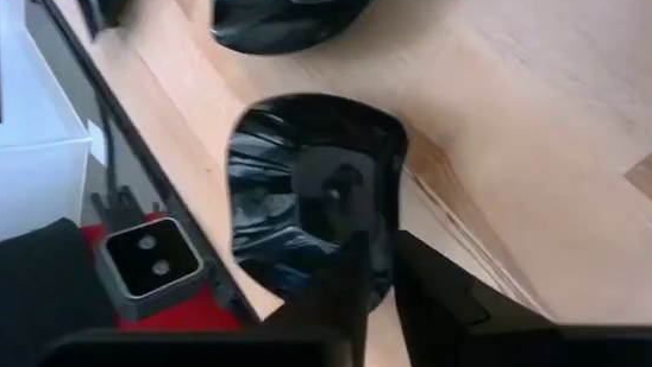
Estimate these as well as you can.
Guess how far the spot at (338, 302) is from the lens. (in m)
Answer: 0.065 metres
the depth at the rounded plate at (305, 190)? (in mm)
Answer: 131 millimetres
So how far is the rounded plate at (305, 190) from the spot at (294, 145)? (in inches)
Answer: 0.6 inches
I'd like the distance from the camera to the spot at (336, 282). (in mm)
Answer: 73 millimetres
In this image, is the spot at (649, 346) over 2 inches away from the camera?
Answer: no
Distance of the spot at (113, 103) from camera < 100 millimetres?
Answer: no
